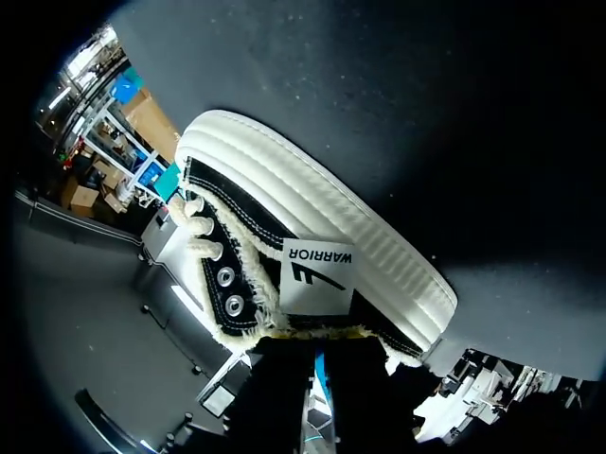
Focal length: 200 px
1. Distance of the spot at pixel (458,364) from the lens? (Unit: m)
2.159 m
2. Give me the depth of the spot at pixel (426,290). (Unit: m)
0.091 m
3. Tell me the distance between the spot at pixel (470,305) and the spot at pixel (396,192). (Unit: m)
0.089 m
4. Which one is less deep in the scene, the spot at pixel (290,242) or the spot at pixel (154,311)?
the spot at pixel (290,242)
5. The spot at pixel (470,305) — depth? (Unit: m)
0.090 m
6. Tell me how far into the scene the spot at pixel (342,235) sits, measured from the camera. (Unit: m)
0.089 m
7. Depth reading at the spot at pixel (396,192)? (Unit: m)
0.072 m
